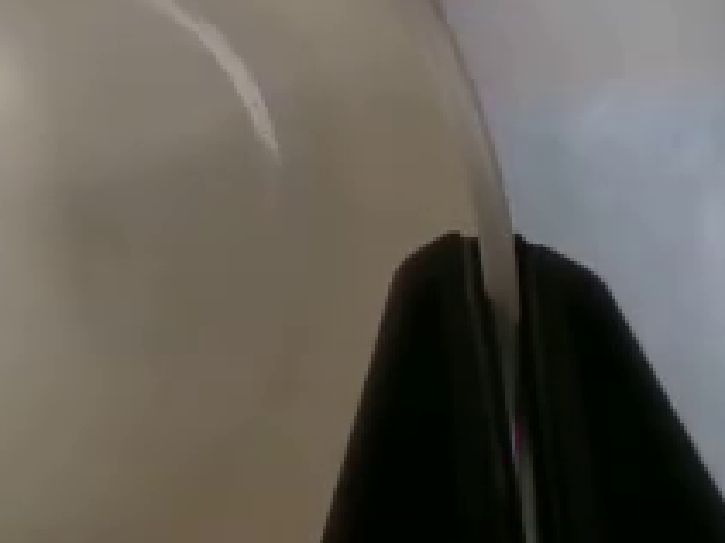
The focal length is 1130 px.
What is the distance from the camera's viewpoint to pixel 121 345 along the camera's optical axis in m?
0.186

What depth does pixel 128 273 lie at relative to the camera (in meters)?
0.185

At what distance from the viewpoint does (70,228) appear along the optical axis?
185 mm

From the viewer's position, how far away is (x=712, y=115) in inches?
25.22

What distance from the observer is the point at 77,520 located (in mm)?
181

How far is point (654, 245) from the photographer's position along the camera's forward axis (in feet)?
2.137

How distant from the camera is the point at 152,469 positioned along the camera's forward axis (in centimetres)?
18.3

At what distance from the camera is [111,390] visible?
186 mm

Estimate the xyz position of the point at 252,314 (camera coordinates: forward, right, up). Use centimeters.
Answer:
(18.1, -1.7, -0.7)

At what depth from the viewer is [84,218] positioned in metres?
0.185
